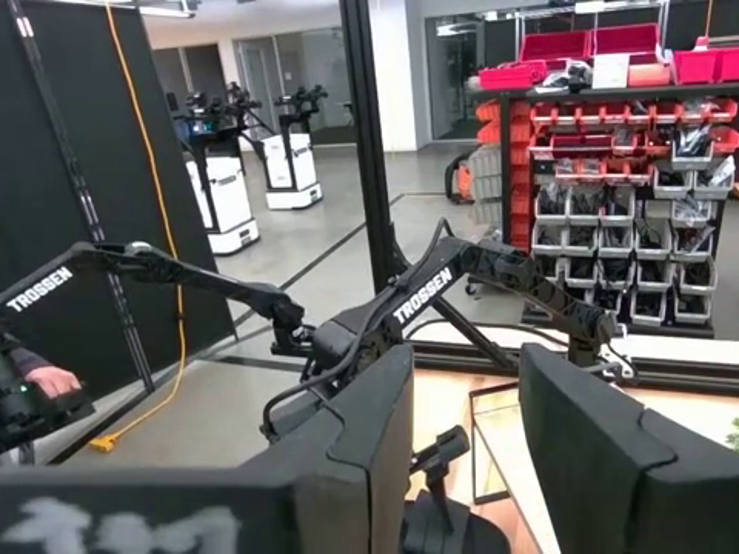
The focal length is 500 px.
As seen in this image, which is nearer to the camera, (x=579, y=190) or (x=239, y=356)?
(x=579, y=190)

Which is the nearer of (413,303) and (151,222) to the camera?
(413,303)

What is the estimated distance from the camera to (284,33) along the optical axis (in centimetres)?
534.6

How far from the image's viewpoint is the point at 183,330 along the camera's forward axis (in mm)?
2756

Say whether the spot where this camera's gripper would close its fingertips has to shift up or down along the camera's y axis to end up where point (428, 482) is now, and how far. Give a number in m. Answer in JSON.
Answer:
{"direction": "down", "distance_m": 0.213}

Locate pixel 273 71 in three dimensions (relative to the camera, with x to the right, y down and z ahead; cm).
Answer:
(-100.5, -218.6, 538.2)

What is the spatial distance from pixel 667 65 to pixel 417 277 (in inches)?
77.80

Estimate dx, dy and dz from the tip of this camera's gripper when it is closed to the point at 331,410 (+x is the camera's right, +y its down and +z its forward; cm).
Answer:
(-2.6, 0.0, -3.6)

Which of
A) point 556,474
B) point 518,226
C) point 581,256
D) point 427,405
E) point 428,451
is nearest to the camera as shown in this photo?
point 556,474

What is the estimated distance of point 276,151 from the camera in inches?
209.73

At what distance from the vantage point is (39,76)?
206.1 cm

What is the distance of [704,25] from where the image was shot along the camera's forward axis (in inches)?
146.72

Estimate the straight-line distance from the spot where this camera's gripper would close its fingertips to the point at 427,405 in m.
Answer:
0.789

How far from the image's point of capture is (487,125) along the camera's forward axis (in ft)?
8.958

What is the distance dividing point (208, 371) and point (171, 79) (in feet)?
12.002

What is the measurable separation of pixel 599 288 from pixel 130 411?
2354 millimetres

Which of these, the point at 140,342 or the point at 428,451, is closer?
the point at 428,451

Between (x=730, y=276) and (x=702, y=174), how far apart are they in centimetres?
123.5

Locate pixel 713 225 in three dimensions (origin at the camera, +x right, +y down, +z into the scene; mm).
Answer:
(1524, -229, 2045)

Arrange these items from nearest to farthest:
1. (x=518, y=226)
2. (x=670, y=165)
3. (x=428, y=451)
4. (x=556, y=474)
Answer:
(x=556, y=474) → (x=428, y=451) → (x=670, y=165) → (x=518, y=226)

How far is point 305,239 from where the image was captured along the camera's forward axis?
448.1 cm

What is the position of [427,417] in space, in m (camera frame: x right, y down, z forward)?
(0.100, 0.239, 0.835)

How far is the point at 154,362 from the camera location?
2.632 m

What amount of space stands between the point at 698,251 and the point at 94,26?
2798mm

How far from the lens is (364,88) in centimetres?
77.3

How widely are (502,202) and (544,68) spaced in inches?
29.47

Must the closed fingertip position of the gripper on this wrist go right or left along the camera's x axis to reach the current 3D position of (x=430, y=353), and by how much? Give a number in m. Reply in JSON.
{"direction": "right", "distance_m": 0.104}
